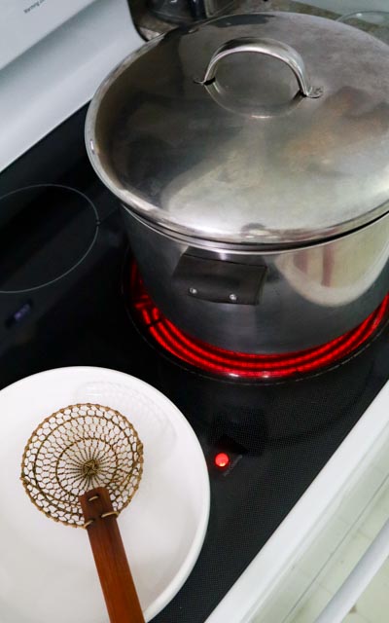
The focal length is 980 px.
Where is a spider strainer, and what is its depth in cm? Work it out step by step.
Pixel: (81, 460)
Opposite edges: (25, 490), (135, 431)
Size in pixels = sqrt((135 - 25)^2 + (490 - 431)^2) = 125 px
Actual size: about 12.5 cm
Distance from the camera = focal length * actual size / size in pixels = 980 * 12.5 / 125 = 98.0 cm
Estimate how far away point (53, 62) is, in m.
1.271
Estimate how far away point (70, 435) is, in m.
1.002
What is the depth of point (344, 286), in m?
0.940
